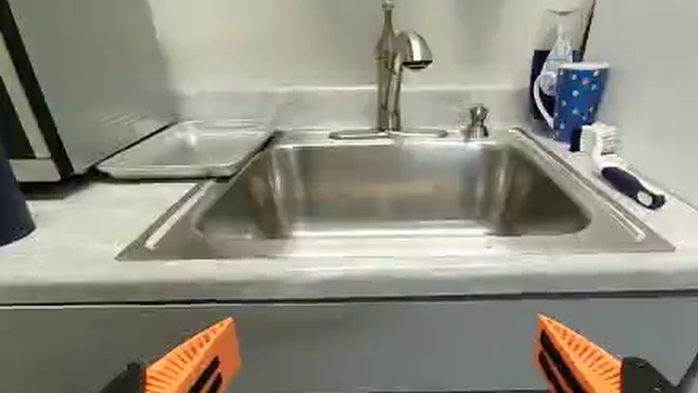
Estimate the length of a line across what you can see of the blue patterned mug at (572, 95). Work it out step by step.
Physical span ≈ 8.6 cm
Opposite edges: (556, 85), (596, 111)
Span in the image = sqrt((596 - 556)^2 + (111 - 85)^2) = 48 px
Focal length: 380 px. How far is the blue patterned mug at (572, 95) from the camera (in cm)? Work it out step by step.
Distance = focal length * physical span / span in the image = 380 * 8.6 / 48 = 68.1 cm
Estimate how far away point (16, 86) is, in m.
0.45
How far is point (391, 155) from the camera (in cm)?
75.2
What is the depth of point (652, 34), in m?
0.55
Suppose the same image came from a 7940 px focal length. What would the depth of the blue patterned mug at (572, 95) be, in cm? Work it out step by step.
Distance = focal length * physical span / span in the image = 7940 * 8.6 / 48 = 1422.6 cm
